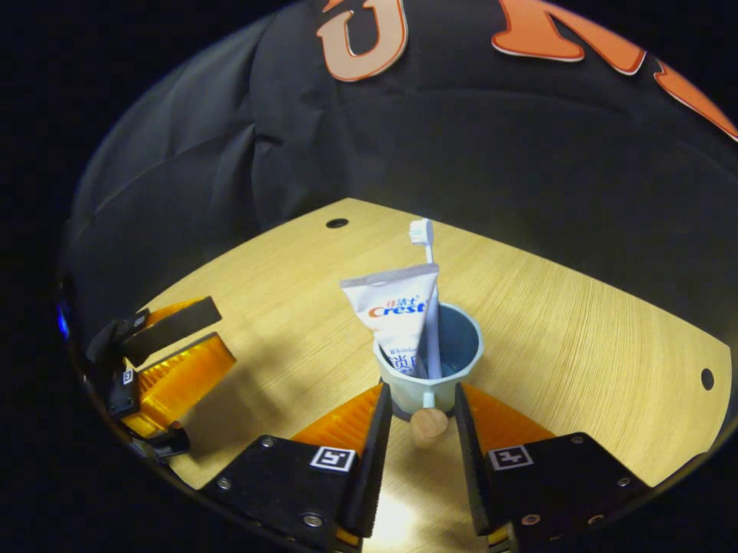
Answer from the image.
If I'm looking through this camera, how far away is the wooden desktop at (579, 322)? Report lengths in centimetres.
23 cm from the camera.
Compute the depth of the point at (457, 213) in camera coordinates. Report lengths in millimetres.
450 mm, roughly.
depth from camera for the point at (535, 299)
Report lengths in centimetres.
I'd say 28 cm.
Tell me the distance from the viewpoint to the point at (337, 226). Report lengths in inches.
Looks like 22 in.
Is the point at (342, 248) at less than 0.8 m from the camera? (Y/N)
Y
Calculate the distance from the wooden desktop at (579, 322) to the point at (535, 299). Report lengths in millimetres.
~75 mm
